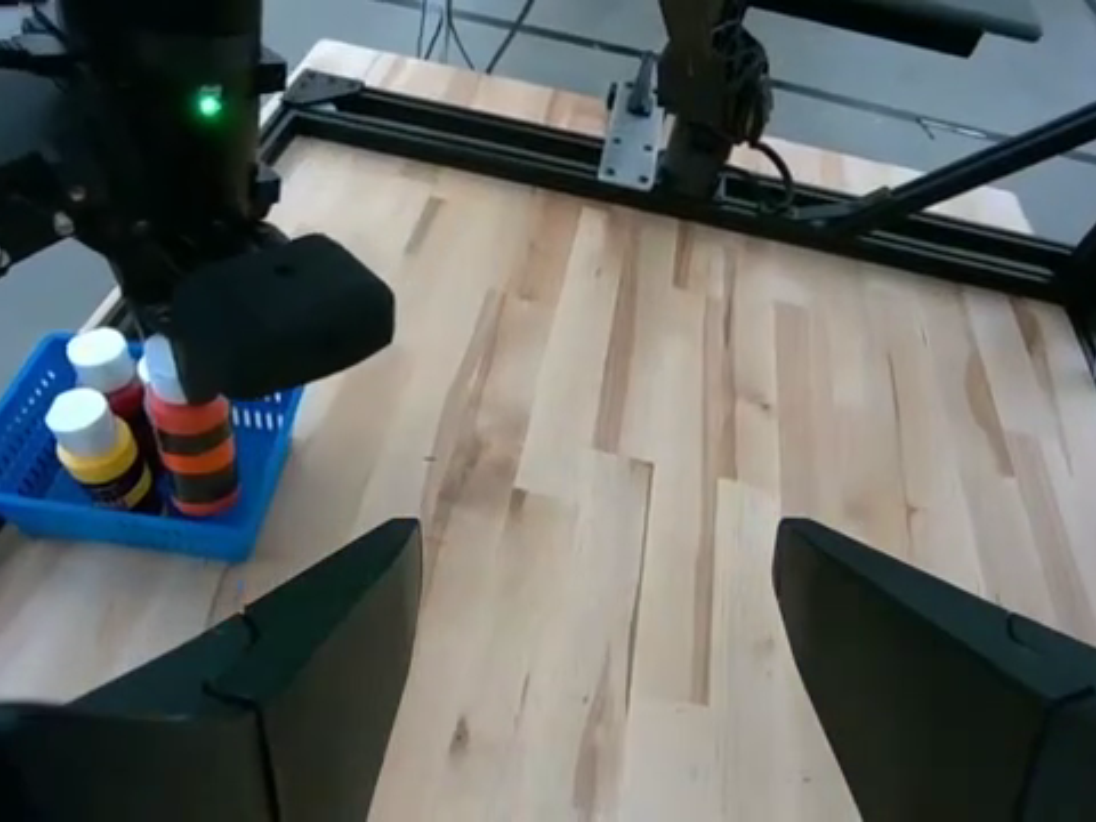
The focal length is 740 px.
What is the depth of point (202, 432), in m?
0.333
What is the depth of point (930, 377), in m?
0.584
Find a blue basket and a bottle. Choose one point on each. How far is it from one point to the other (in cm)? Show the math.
Blue basket: at (5, 476), depth ≈ 39.6 cm
Bottle: at (192, 432), depth ≈ 33.1 cm
Offset in the image plane ≈ 13.5 cm
Depth offset = 39.6 - 33.1 = 6.5 cm
Total distance = √(offset in the image plane² + depth offset²) = √(13.5² + 6.5²) = 15.0 cm
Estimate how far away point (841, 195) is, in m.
0.690
